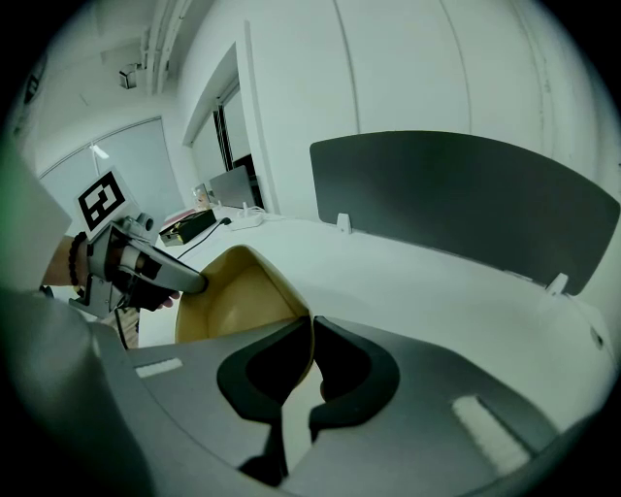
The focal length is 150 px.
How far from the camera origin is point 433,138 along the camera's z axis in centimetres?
17.9

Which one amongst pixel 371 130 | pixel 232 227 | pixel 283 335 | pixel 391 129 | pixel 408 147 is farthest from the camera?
pixel 232 227

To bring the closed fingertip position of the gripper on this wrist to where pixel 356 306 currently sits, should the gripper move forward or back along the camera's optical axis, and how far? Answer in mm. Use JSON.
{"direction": "forward", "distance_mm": 115}

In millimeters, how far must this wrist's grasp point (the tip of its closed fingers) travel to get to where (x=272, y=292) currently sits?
60

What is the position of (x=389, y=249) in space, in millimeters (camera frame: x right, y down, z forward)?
(183, 8, 326)

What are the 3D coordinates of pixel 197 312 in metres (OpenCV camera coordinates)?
(-0.152, 0.087, 0.155)

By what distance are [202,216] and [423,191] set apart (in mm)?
894

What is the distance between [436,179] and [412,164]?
0.053 metres

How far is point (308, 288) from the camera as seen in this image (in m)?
0.269

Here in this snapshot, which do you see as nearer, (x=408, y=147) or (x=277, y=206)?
(x=408, y=147)

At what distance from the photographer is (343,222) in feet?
1.344

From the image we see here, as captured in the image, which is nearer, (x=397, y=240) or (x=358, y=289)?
(x=358, y=289)

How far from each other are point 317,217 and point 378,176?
0.352 m

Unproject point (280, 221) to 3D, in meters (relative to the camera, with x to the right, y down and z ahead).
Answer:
(-0.127, -0.099, 0.572)

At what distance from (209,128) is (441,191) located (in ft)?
6.457

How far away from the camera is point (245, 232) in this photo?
1.765 feet

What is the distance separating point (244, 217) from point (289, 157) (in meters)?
0.323

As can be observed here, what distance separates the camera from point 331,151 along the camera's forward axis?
32.5cm

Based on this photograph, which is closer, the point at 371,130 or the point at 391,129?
the point at 391,129

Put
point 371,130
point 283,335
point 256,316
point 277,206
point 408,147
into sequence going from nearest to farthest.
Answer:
point 283,335, point 256,316, point 408,147, point 371,130, point 277,206

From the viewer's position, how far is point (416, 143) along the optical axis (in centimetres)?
20.3

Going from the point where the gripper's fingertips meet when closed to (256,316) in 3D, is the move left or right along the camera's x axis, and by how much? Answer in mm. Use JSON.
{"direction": "left", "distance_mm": 54}

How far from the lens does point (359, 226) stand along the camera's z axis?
39.0cm

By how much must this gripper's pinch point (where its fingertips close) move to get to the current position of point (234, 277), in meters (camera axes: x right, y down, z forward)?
(-0.095, -0.013, 0.070)

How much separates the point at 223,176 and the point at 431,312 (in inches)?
45.32

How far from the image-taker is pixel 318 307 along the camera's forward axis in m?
0.232

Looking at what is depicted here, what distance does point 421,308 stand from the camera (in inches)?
7.53
